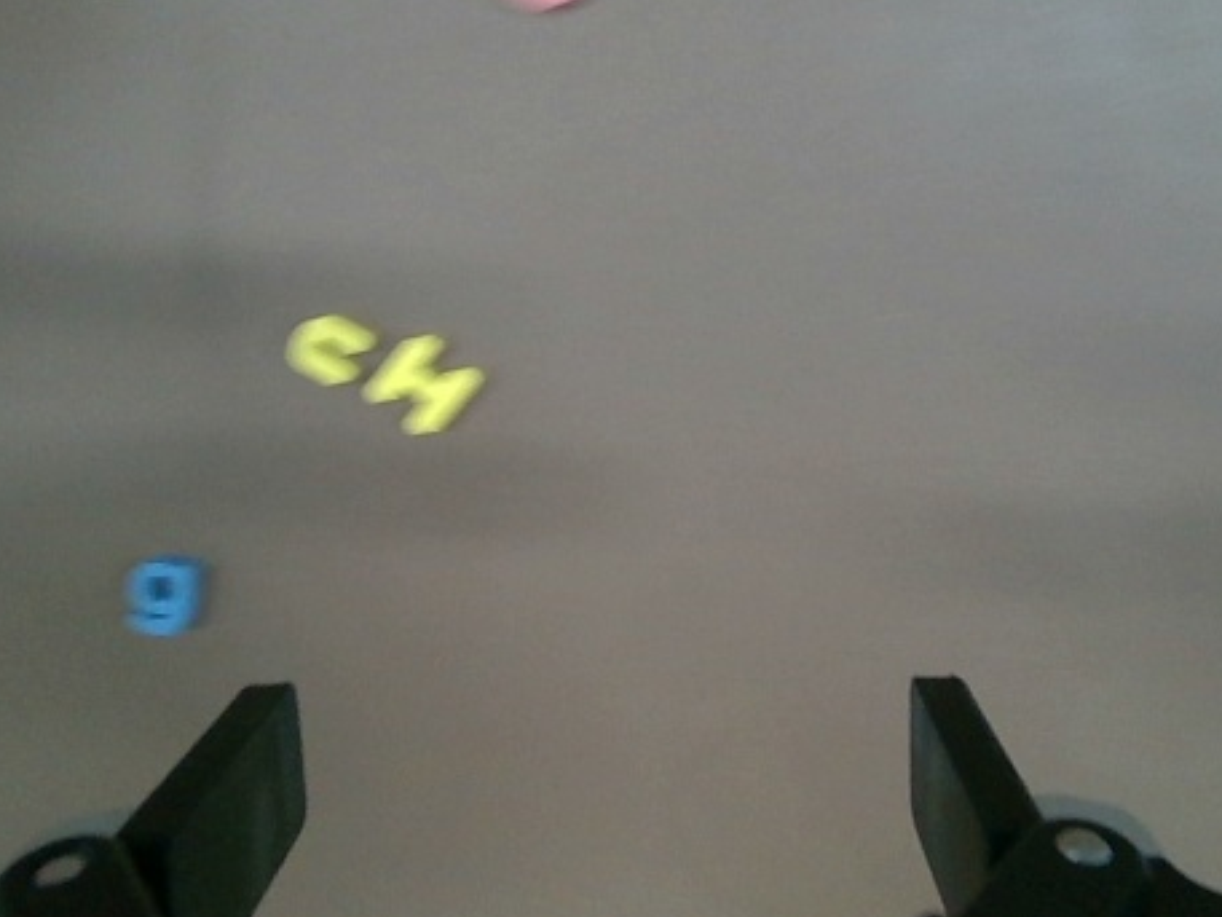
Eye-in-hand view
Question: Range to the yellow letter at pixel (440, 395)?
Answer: Roughly 40.9 cm.

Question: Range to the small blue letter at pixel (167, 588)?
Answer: Roughly 43.3 cm.

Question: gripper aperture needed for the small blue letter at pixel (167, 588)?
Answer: Roughly 3.2 cm.

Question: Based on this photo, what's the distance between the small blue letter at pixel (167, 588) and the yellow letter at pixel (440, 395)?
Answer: Roughly 14.9 cm.

